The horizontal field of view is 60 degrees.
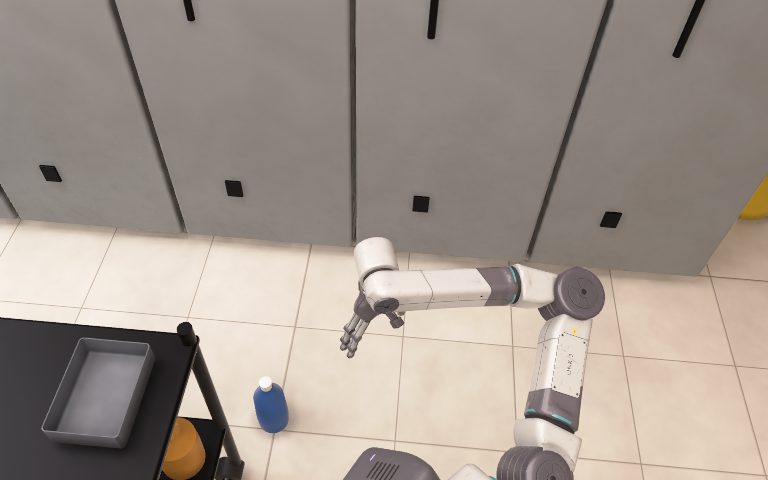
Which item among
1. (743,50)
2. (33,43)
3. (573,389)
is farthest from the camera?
(33,43)

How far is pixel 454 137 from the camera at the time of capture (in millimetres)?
2201

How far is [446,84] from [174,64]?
847 millimetres

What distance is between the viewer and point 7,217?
2743mm

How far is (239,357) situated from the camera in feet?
8.12

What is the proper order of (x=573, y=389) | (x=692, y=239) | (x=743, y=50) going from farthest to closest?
1. (x=692, y=239)
2. (x=743, y=50)
3. (x=573, y=389)

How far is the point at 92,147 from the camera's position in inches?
93.78

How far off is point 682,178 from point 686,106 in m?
0.32

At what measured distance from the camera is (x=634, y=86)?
198.6cm

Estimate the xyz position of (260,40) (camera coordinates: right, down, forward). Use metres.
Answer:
(-0.367, -0.592, 1.972)

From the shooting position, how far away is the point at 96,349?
1.51 m

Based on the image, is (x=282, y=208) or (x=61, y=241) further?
(x=61, y=241)

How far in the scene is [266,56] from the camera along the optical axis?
201.4 centimetres

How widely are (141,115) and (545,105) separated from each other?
1.33m

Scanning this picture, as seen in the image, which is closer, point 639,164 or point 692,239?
point 639,164

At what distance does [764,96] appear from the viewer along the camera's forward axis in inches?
77.75

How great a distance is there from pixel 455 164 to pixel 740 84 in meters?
0.89

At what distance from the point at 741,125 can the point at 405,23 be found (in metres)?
1.10

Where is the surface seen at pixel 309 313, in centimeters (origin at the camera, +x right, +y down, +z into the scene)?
(-29.2, 28.9, 260.6)

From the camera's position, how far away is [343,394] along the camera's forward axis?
239.4 centimetres

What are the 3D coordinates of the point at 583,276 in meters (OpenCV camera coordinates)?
(0.375, 0.069, 1.248)

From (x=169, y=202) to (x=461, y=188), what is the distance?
113.1 centimetres
